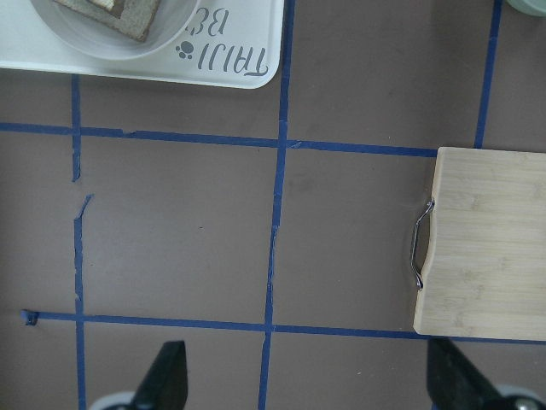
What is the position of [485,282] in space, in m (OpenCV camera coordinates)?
(0.261, 0.095, 0.489)

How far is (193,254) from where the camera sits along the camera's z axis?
49.3 centimetres

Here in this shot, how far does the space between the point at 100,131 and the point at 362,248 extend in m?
0.345

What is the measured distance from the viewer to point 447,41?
0.453 meters

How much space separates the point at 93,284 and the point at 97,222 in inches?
3.15

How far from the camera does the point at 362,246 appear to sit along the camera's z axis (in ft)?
1.625

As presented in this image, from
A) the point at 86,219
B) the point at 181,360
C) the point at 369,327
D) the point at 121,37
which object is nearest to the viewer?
the point at 181,360

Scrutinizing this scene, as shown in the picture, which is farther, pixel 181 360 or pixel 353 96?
pixel 353 96

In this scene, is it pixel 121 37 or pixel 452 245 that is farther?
pixel 452 245

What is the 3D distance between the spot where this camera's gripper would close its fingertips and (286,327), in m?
0.368

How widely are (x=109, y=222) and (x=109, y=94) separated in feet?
0.496

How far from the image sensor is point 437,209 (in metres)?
0.473

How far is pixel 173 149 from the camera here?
0.470 meters

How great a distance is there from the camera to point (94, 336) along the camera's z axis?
0.511 metres

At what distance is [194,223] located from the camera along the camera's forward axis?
48.6 centimetres

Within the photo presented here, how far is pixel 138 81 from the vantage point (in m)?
0.457

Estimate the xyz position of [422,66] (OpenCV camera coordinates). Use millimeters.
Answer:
(171, -160, 458)

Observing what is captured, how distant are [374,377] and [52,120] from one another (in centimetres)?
51.4

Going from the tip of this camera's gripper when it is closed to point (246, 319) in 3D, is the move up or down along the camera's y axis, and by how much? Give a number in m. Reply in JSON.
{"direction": "down", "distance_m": 0.090}

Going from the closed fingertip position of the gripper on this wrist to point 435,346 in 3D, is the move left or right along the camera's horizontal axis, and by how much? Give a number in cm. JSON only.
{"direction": "right", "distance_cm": 4.4}

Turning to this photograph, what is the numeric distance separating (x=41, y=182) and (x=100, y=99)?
122 mm

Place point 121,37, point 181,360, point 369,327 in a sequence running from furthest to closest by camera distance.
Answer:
point 369,327 > point 121,37 > point 181,360

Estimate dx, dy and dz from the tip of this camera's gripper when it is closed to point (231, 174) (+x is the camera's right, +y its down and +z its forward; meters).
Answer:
(-0.064, -0.094, 0.317)

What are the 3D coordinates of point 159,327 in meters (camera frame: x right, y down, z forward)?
(-0.148, 0.157, 0.511)

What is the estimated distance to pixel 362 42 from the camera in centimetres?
45.3

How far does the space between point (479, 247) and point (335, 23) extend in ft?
1.031

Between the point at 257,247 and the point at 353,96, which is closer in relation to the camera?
the point at 353,96
